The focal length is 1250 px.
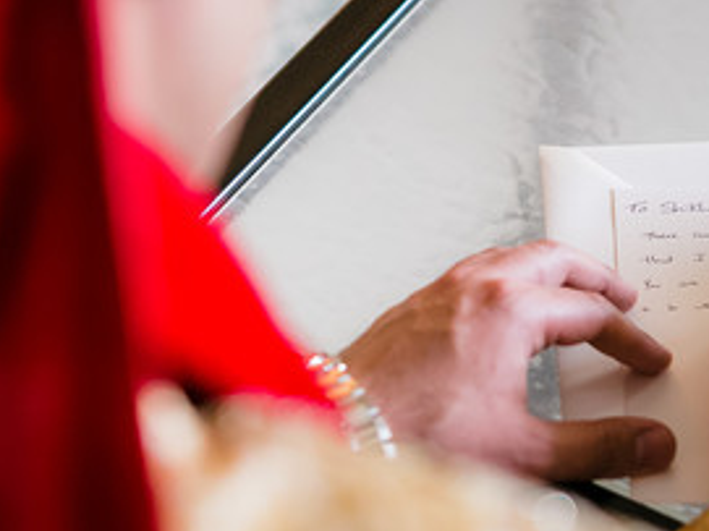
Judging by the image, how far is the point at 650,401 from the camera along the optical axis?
0.63 meters

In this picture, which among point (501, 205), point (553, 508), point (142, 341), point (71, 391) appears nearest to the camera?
point (71, 391)

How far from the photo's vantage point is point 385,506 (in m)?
0.28

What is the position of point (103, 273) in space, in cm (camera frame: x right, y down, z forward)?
(-6, 0, 27)

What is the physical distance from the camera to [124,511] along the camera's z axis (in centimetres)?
26

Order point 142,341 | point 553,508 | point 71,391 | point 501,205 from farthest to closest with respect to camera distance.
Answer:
point 501,205 > point 553,508 > point 142,341 > point 71,391

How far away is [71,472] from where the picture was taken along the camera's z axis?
266 millimetres

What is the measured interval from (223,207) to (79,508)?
1.72ft

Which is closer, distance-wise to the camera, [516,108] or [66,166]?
[66,166]

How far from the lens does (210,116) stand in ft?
1.15

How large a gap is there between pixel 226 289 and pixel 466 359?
0.24 metres

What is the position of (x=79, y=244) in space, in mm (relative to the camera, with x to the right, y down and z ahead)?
(-61, -5, 272)

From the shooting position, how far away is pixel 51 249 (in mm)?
271

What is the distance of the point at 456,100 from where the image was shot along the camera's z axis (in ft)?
2.72

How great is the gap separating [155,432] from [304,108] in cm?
53

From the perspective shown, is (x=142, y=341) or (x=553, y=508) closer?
(x=142, y=341)

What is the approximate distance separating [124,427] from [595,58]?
2.07 feet

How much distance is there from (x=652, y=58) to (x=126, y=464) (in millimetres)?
641

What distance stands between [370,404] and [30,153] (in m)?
0.32

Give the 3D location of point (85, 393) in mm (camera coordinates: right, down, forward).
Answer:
(-59, 28, 268)

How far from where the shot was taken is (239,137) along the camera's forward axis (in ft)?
2.60

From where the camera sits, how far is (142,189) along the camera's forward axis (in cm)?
33

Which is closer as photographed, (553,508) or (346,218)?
(553,508)
